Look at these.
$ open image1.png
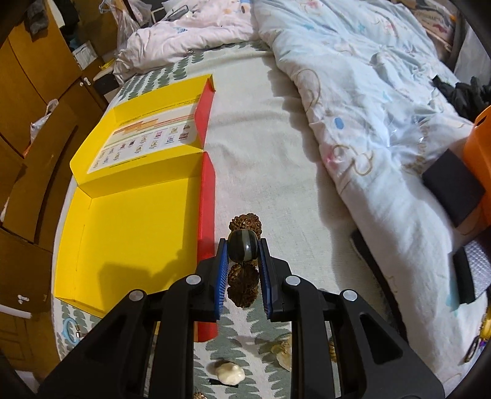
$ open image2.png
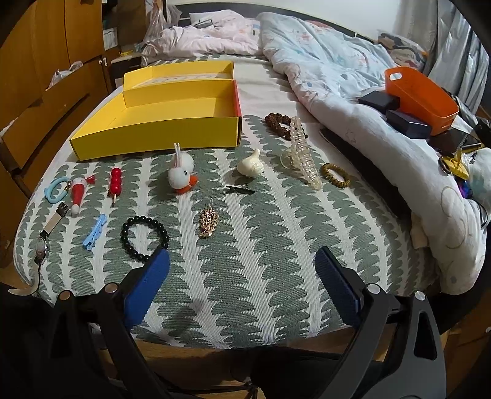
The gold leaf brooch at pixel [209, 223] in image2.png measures 2.4 cm across.
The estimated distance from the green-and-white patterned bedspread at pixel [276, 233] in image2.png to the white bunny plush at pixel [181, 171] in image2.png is 13.7 cm.
